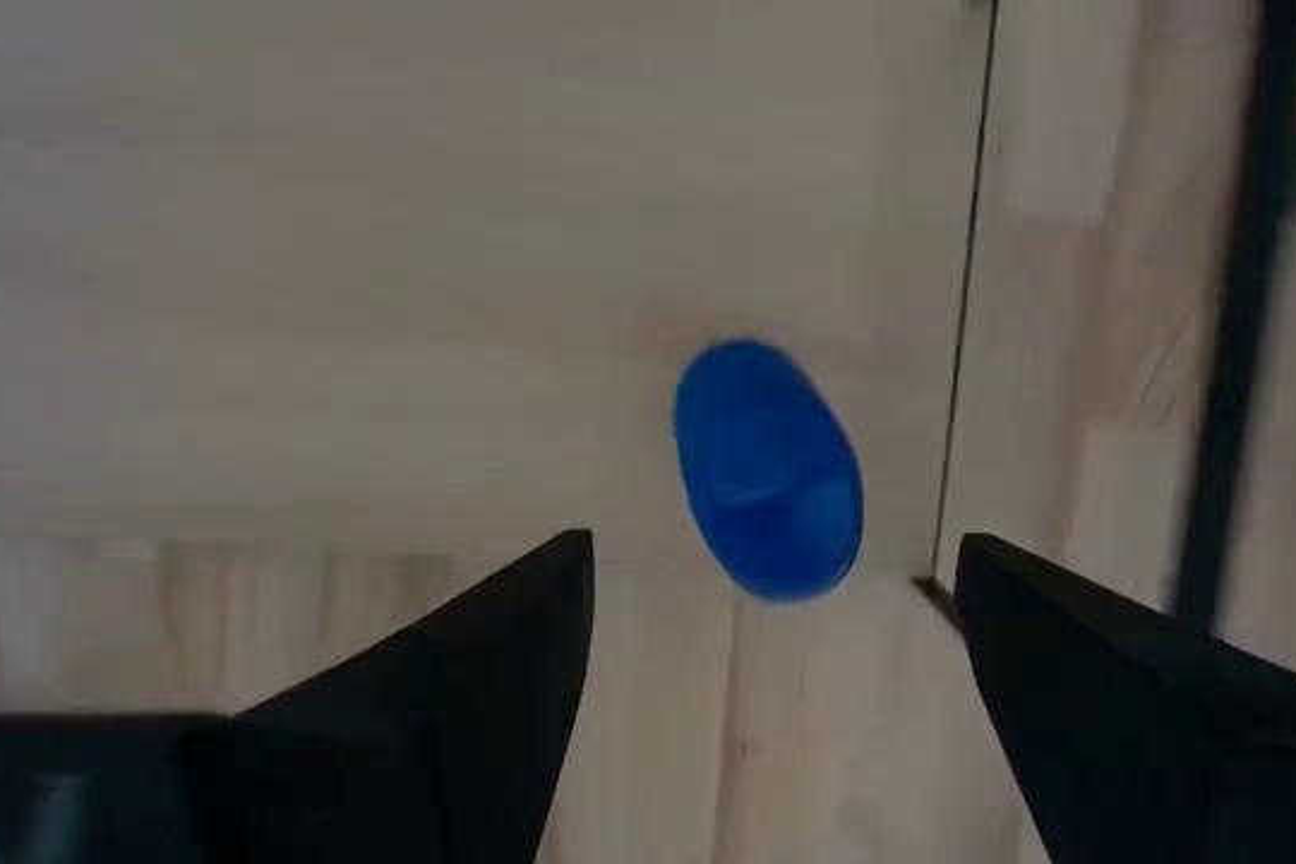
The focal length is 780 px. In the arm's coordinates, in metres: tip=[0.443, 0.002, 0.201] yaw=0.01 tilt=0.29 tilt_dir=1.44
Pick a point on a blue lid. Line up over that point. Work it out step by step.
Blue lid: pixel (769, 469)
Spot straight below the gripper: (754, 505)
Error right in the picture: about 0.003 m
Error up in the picture: about 0.008 m
Picture right, in the arm's axes = (cos(yaw), sin(yaw)) = (cos(0.01), sin(0.01)) = (1.000, 0.010)
Picture up, in the arm's axes = (-sin(yaw), cos(yaw)) = (-0.010, 1.000)
Move = error right * picture right + error up * picture up = 0.003 * (1.000, 0.010) + 0.008 * (-0.010, 1.000) = (0.003, 0.008) m
Target = tip + move = (0.443, 0.002) + (0.003, 0.008) = (0.446, 0.010) m
Distance to move = sqrt(0.003^2 + 0.008^2) = 0.009 m
Lined up before the move (within 0.02 m)? 0.009 < 0.02, so yes
